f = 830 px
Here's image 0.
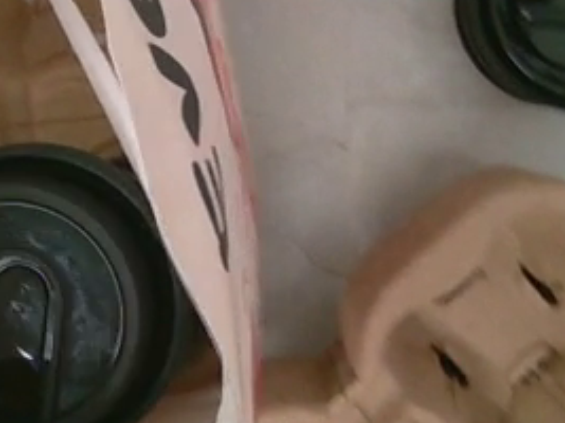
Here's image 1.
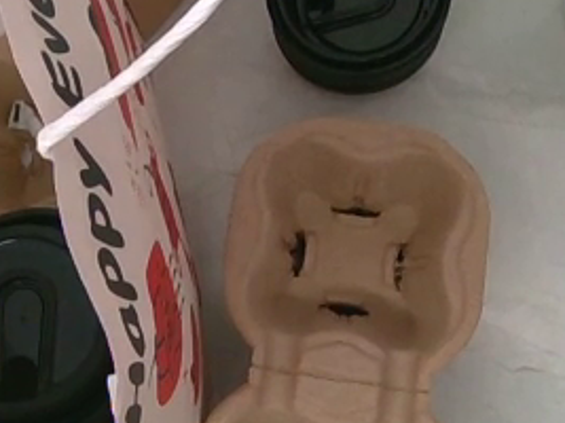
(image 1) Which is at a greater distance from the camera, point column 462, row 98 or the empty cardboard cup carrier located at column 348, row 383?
point column 462, row 98
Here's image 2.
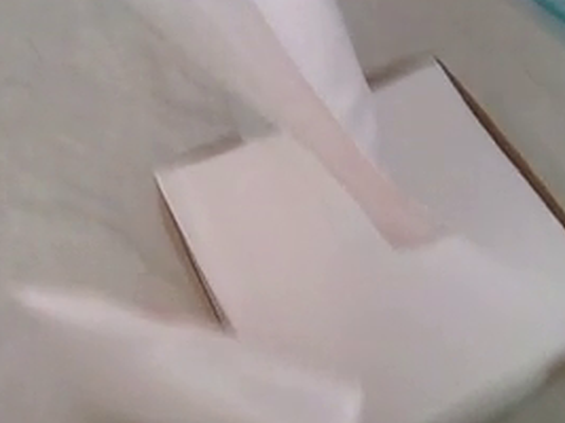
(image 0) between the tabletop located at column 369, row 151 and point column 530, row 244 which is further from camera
tabletop located at column 369, row 151
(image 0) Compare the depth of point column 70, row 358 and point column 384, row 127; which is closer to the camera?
point column 70, row 358
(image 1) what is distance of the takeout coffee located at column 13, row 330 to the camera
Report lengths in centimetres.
30.8
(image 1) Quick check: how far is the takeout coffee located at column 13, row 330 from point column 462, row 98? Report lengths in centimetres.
26.1
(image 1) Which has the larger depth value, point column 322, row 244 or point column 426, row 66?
point column 426, row 66
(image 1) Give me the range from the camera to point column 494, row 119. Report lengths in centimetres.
44.3
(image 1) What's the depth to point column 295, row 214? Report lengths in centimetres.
36.7
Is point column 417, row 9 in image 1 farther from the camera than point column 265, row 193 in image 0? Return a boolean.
true
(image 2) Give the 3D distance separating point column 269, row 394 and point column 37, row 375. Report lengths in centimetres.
8.6
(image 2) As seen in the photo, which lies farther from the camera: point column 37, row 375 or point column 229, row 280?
point column 229, row 280
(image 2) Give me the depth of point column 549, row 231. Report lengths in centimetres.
49.2
